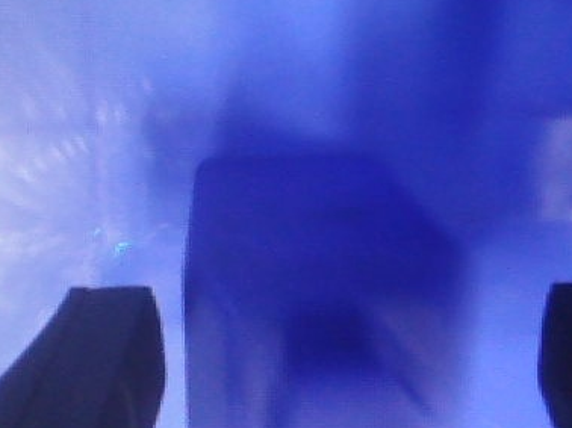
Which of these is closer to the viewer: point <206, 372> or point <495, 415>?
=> Between point <206, 372> and point <495, 415>, the one that comes first in depth is point <206, 372>.
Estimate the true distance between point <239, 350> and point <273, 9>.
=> Measured point to point, point <239, 350> and point <273, 9> are 3.6 inches apart.
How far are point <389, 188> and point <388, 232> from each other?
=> Straight-line distance, point <389, 188> to point <388, 232>: 2.1 inches.
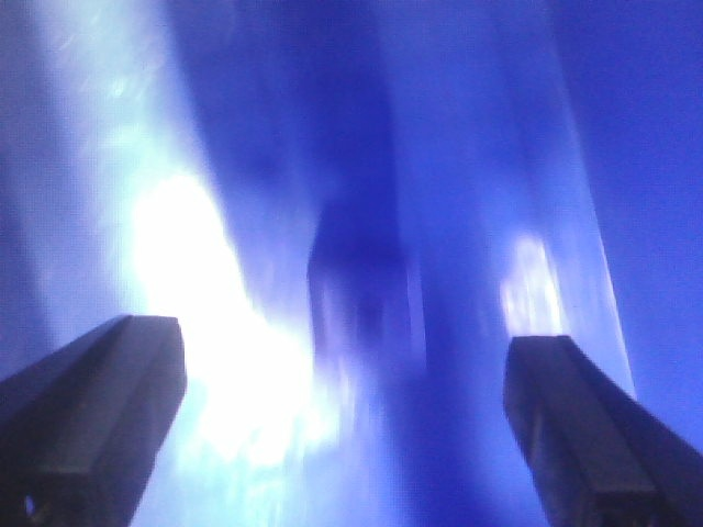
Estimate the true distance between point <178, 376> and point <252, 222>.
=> Measured point to point, point <178, 376> and point <252, 222> are 6.3 inches apart.
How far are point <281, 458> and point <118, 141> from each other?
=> Straight-line distance, point <281, 458> to point <118, 141>: 6.9 inches.
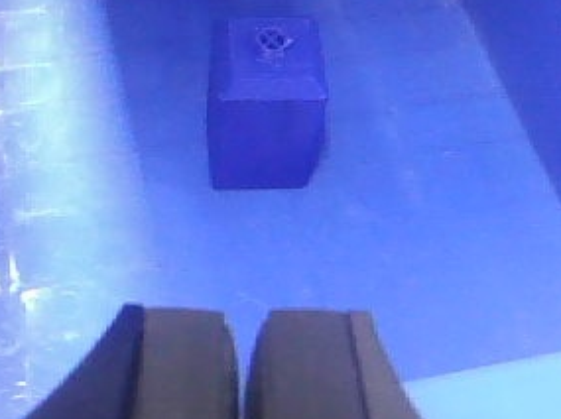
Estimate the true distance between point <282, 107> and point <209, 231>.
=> Measured point to point, point <282, 107> and point <209, 231> are 2.8 inches apart.
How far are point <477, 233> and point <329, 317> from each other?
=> Straight-line distance, point <477, 233> to point <329, 317>: 13.0 inches.
